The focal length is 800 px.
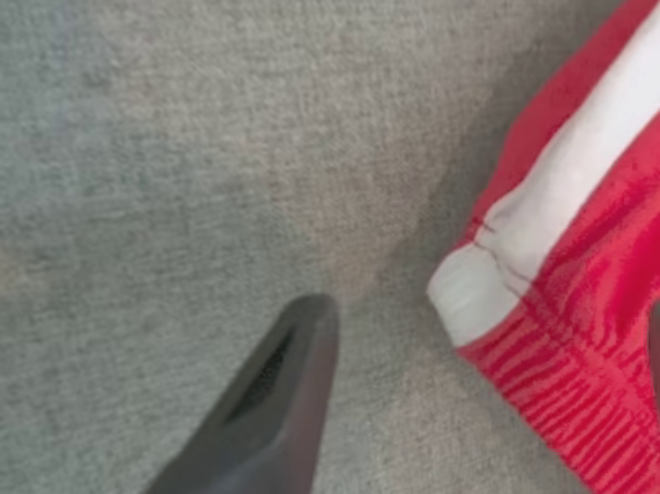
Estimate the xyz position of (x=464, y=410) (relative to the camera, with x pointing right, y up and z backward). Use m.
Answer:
(0.029, -0.035, -0.168)

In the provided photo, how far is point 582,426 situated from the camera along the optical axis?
0.437ft

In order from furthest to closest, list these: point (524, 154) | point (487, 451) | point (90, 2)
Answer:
point (487, 451) > point (524, 154) > point (90, 2)

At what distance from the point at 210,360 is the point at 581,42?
0.099 m

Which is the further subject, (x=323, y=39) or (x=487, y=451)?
(x=487, y=451)

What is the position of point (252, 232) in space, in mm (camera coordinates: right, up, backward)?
(-13, 3, -140)

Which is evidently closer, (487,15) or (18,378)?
(18,378)

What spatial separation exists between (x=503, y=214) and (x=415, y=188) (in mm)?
24

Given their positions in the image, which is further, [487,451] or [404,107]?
[487,451]

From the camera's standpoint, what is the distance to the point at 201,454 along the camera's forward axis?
8.1 cm

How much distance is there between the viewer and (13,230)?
0.126 metres

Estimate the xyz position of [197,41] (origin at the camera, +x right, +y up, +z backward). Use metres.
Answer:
(-0.020, 0.032, -0.131)

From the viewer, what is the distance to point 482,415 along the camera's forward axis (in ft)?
0.557

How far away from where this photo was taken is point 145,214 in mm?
133

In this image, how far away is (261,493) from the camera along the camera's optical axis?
81 mm

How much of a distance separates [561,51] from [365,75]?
4.6cm

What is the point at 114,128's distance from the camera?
129 millimetres

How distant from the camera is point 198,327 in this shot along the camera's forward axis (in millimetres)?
140

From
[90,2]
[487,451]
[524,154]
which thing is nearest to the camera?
[90,2]

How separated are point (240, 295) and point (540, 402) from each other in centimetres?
5.5

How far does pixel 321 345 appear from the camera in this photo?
9.9 cm

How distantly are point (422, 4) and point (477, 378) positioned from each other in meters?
0.077

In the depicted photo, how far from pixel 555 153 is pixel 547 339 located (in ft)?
0.104
